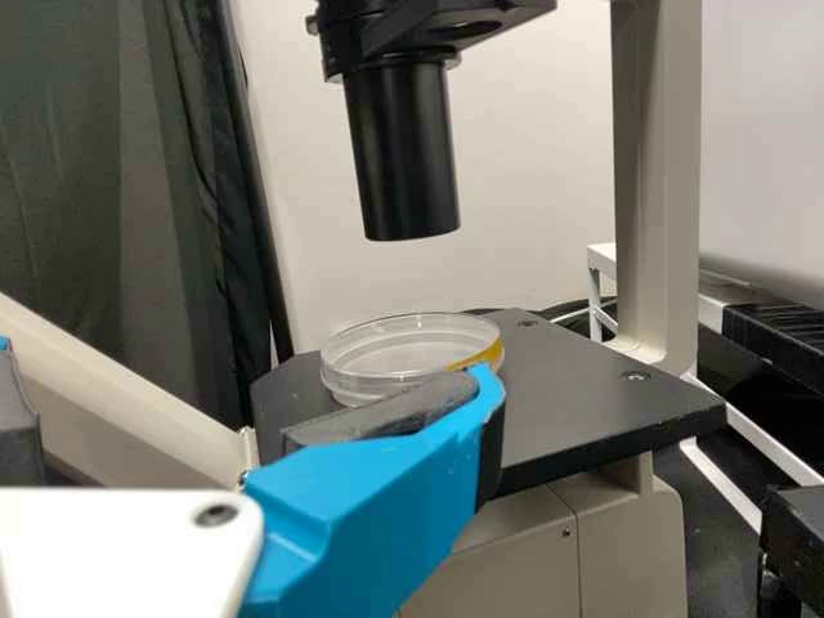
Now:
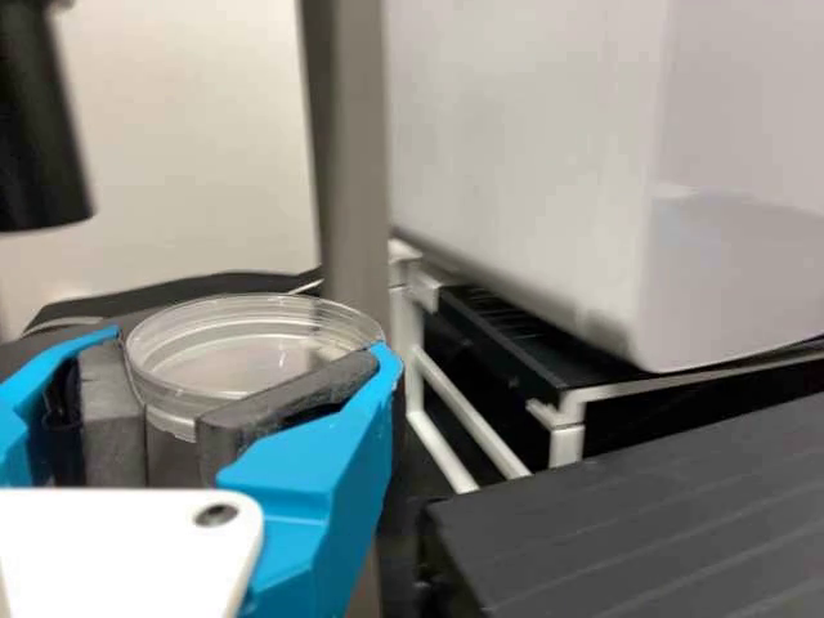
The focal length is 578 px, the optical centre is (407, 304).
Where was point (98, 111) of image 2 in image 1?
hidden
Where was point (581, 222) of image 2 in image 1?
out of view
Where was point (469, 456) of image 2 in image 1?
[763, 493]
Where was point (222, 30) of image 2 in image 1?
[472, 96]
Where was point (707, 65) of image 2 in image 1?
out of view
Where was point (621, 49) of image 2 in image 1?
out of view
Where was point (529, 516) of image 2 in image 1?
out of view
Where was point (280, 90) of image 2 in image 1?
[524, 142]
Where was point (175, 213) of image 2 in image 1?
[432, 261]
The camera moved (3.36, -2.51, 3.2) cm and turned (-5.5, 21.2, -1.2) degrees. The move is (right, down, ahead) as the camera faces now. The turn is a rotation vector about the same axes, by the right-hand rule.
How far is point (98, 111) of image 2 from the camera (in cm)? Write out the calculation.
In image 1: hidden, so can't triangulate
Depth ≈ 68.3 cm
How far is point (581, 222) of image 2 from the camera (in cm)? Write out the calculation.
In image 1: out of view, so can't triangulate
Depth ≈ 27.1 cm
